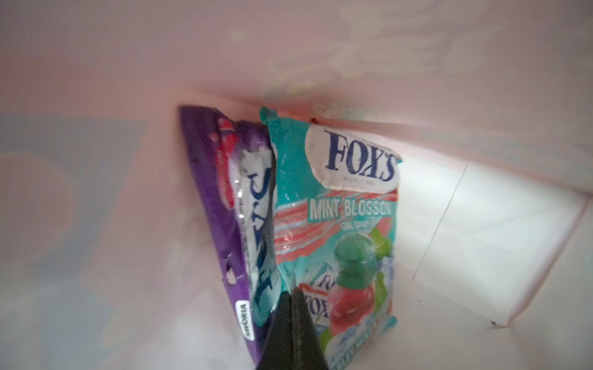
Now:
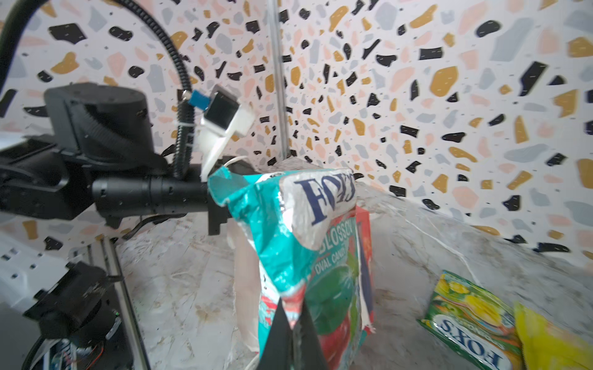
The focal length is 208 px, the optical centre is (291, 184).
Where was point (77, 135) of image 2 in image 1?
moved
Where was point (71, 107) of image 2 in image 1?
moved
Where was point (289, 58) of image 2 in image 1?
out of view
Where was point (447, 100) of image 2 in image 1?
out of view
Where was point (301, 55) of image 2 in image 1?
out of view
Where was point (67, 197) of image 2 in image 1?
moved
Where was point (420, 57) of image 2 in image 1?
out of view
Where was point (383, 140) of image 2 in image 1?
out of view
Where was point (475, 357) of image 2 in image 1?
out of view
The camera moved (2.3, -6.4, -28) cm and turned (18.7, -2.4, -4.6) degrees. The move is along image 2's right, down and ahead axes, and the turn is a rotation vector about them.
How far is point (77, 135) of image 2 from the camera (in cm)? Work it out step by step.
In image 1: it moved, so can't triangulate
Depth ~ 17.4 cm
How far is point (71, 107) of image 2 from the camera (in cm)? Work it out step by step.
In image 1: it moved, so can't triangulate
Depth ~ 16.1 cm
